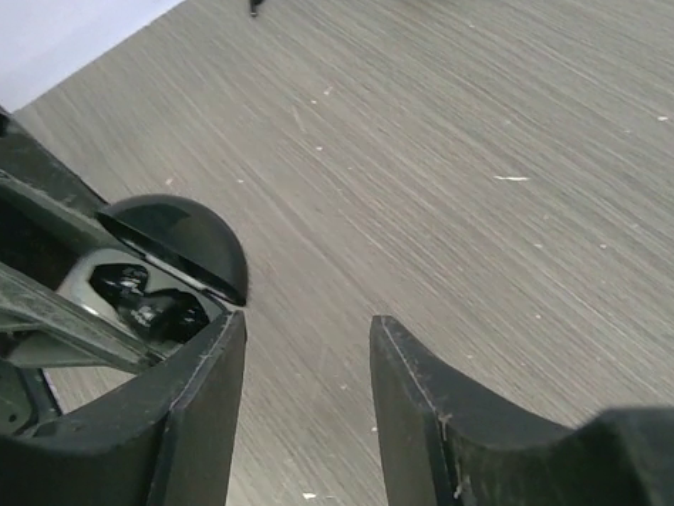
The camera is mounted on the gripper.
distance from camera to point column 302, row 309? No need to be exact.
The depth is 41 cm.
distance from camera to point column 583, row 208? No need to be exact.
The depth is 41 cm.
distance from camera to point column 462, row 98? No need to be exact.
The depth is 48 cm.
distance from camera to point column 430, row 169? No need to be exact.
The depth is 45 cm.
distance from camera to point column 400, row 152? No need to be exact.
The depth is 46 cm.
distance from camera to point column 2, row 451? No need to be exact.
The depth is 4 cm.
